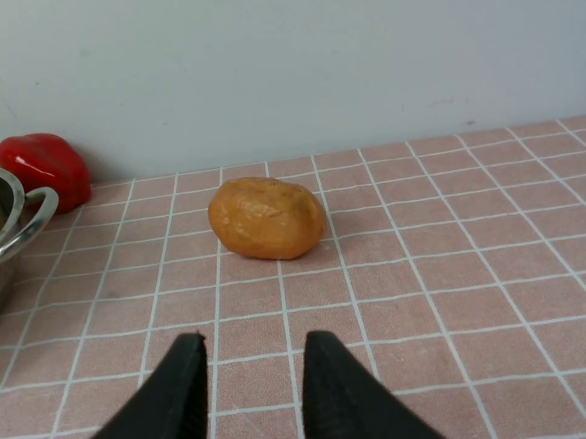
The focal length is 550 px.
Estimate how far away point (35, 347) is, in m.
0.402
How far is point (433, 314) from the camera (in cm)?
35.6
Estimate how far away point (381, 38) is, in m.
0.525
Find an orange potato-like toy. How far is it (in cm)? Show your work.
Position in the image: (264, 212)
Opposite edges: (208, 218), (325, 218)
Size in pixels = 325 − 208 = 117 px
True size ≈ 9.2 cm
Distance from the camera = focal length × true size / size in pixels = 550 × 9.2 / 117 = 43.2 cm
